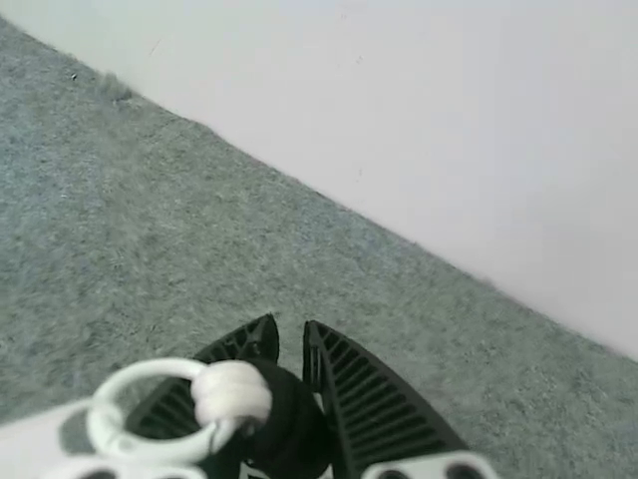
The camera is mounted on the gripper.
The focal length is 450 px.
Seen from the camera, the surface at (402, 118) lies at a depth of 330 millimetres.
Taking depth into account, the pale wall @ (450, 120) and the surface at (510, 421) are 206 millimetres apart.
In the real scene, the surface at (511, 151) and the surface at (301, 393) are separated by 263 millimetres, point to point.
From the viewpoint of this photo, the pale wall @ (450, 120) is 317 millimetres away.
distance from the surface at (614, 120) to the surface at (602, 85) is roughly 23 millimetres
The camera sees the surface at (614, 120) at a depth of 273 millimetres.
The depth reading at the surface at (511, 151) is 313 millimetres.
